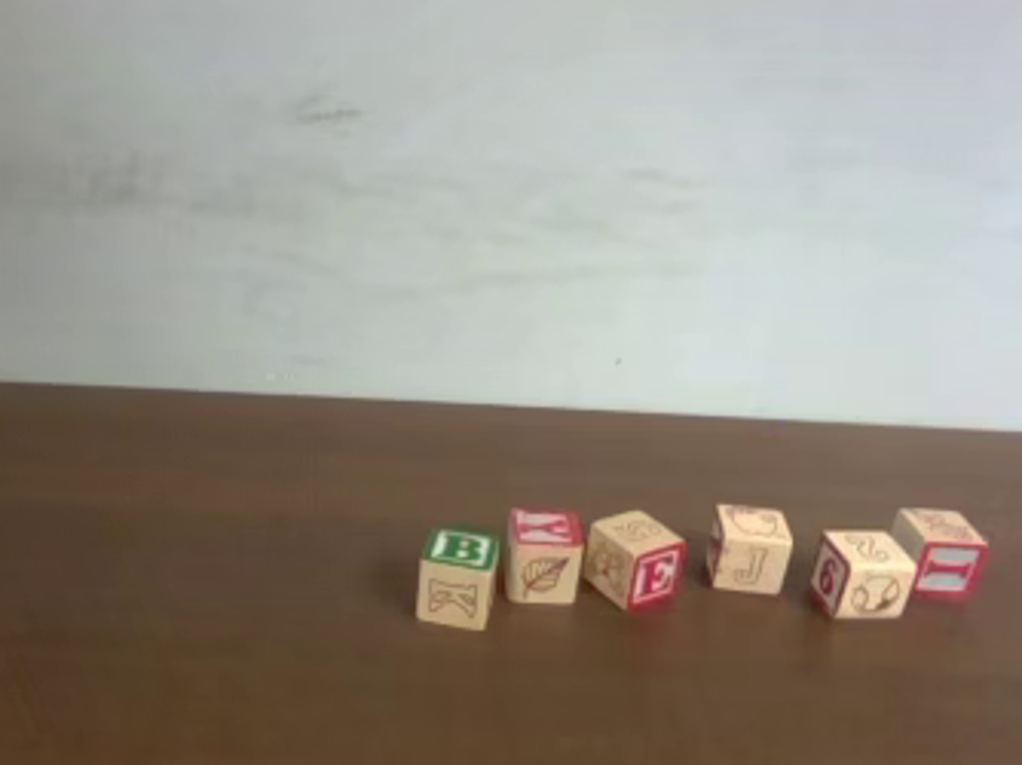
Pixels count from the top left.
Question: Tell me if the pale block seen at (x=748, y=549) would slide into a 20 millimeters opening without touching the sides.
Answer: Nope.

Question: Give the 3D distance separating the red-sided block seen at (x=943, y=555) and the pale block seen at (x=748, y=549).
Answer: About 91 millimeters.

